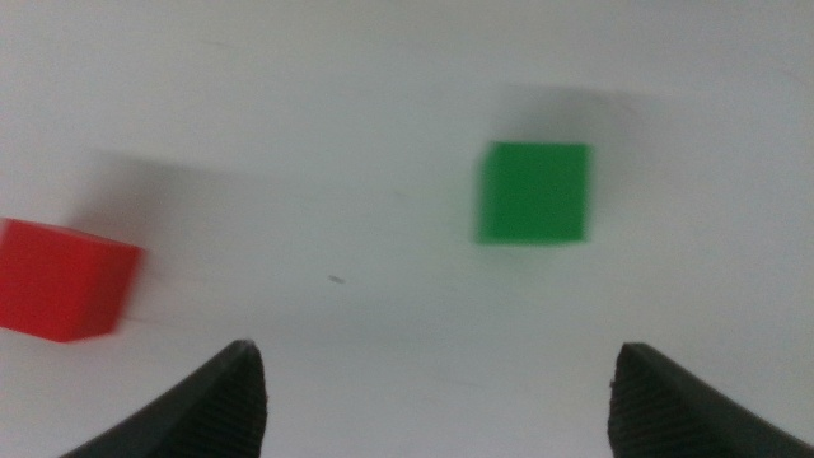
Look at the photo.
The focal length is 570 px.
**Question:** Suppose you tipped the photo onto its side so its top edge faced right. Which of the green cube at (534, 191) or the red cube at (64, 280) would sit nearer the right edge?
**Answer:** the green cube

**Question:** Within the frame, could more equal-width items be lined up side by side to the right of the green cube at (534, 191) than to its left?
**Answer:** no

**Question:** With a dark bar growing down from the image's top, would the red cube at (64, 280) stay uncovered longer than the green cube at (534, 191)?
**Answer:** yes

**Question:** Dragging the mouse pointer from the red cube at (64, 280) to the green cube at (534, 191) in this image, which way would it move, left or right?
**Answer:** right

